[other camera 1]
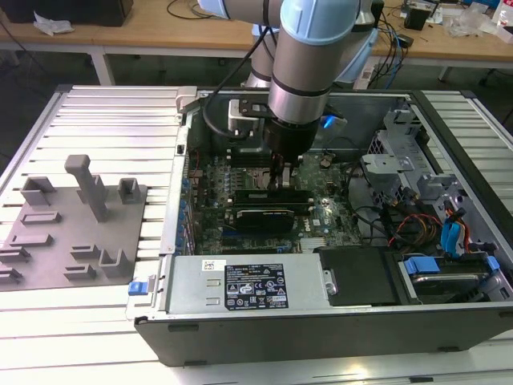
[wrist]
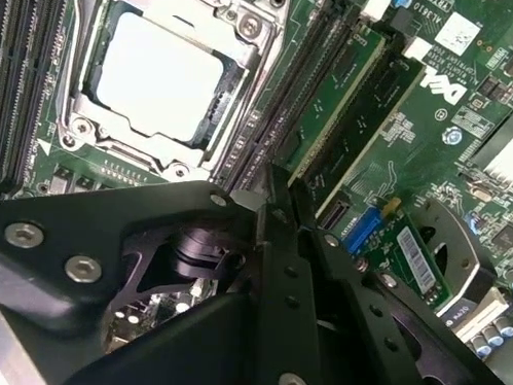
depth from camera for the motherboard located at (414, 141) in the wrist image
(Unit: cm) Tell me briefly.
Looks like 18.2 cm.
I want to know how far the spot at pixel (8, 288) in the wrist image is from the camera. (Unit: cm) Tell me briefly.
Maybe 6.4 cm.
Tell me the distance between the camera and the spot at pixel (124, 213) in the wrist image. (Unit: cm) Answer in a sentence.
That's 8.9 cm.
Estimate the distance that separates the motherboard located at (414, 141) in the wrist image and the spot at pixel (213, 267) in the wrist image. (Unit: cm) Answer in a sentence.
It comes to 11.6 cm.
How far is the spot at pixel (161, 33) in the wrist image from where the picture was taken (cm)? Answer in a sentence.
I'd say 15.6 cm.
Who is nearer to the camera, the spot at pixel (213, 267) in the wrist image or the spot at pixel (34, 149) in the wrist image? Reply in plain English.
Going with the spot at pixel (213, 267) in the wrist image.
